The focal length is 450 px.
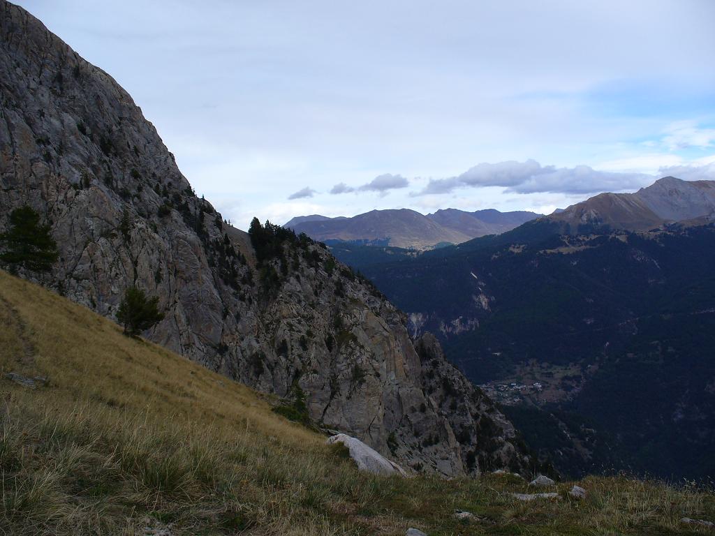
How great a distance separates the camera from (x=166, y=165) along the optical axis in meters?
76.9

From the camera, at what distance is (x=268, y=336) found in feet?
227

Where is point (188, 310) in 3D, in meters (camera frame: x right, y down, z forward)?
(-22.93, 5.72, 61.00)

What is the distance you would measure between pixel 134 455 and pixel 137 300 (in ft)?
89.7

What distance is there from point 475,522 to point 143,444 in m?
6.45

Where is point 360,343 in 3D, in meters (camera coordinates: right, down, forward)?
(0.53, 12.81, 76.12)

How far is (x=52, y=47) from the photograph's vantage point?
211 ft

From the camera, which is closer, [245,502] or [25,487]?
[25,487]

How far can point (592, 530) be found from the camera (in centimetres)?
793

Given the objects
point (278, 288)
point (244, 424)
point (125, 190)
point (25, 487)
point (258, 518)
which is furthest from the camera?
point (278, 288)

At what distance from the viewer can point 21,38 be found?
6003 centimetres

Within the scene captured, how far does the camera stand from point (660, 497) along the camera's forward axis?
34.2 ft

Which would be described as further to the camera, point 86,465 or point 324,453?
point 324,453

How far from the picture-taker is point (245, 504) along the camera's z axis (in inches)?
286

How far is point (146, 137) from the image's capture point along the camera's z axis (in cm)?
7650

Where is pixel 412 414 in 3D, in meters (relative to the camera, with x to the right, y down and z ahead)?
(9.52, 25.40, 78.19)

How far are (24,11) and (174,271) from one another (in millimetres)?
41107

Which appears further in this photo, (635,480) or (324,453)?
(324,453)

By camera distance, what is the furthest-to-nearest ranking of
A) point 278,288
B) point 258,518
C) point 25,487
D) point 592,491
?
point 278,288 → point 592,491 → point 258,518 → point 25,487

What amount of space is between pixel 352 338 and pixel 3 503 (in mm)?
71349

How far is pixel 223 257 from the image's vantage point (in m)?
73.4

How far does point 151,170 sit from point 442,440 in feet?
216

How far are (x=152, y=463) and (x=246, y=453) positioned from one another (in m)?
3.33
